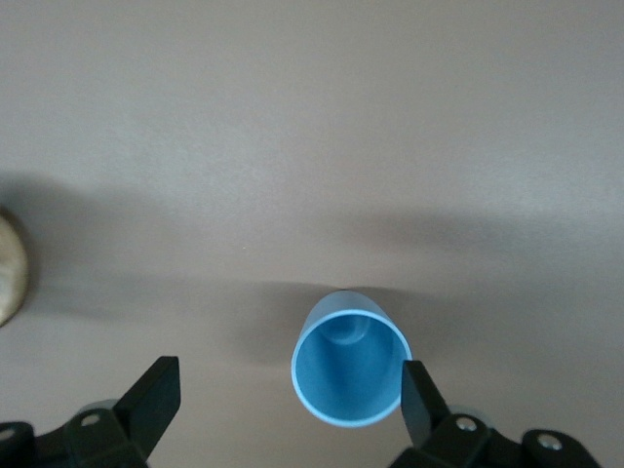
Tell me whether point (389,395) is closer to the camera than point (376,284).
Yes.
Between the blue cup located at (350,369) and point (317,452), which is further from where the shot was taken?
point (317,452)
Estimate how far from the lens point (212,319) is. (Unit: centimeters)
34.9
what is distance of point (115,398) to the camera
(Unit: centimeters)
36.0
